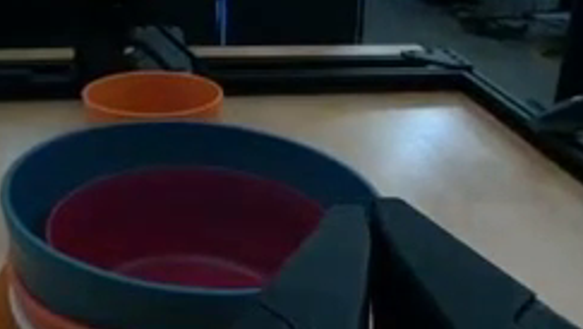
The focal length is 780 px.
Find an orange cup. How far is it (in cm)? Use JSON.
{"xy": [149, 94], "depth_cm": 50.4}
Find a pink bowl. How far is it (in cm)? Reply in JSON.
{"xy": [181, 226], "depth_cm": 37.3}
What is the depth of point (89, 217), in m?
0.347
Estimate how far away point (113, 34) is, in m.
0.744
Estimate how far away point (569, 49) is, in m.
3.591
